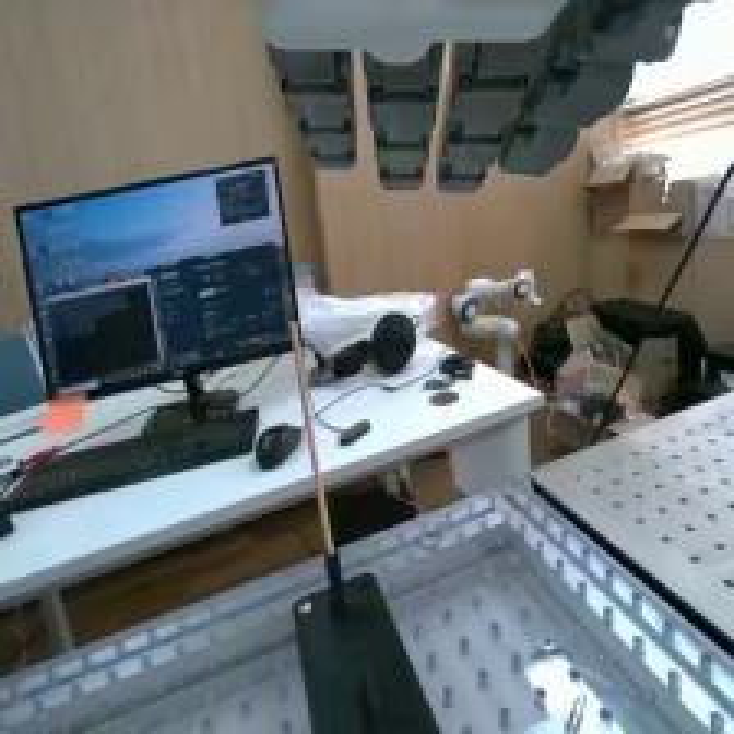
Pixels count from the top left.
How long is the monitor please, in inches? 21.6 inches
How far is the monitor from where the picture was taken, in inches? 38.4 inches
